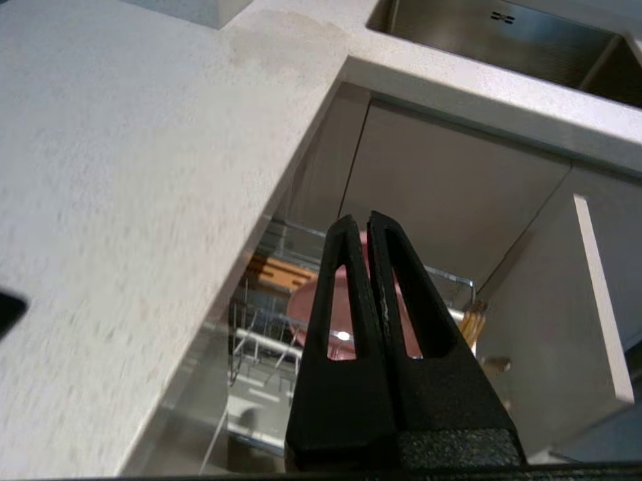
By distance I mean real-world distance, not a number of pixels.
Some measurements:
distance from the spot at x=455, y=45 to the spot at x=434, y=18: 0.08 m
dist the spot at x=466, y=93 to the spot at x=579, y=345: 0.34 m
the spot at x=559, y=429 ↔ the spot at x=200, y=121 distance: 0.48 m
